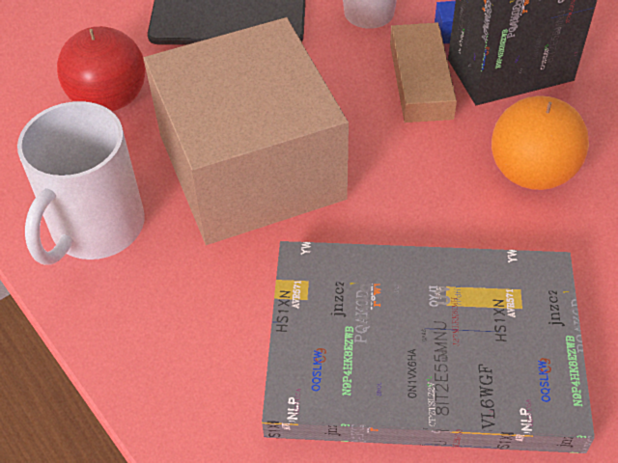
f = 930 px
distance camera the surface at (297, 249)
A: 1279 millimetres
B: 377 millimetres
C: 694 millimetres
D: 2358 millimetres
C
is the camera less than 1000 millimetres away from the mug at (84, 200)
A: No
B: Yes
B
How far into the scene is the box at (249, 128), counting from the camera?
A: 321 millimetres
B: 678 millimetres
C: 1430 millimetres
B
Of the book at (427, 348) and the surface at (62, 33), which one is farther from the camera?
A: the book at (427, 348)
B: the surface at (62, 33)
B
Depth of the surface at (314, 55) from the viewer?
A: 858 millimetres
B: 1330 millimetres
A
What distance is the surface at (461, 257) from the camera at?
A: 246 millimetres
B: 687 millimetres
C: 148 millimetres
D: 411 millimetres
B
Compute the depth of the surface at (434, 67) in camera coordinates.
A: 533 millimetres
B: 1233 millimetres
C: 811 millimetres
C
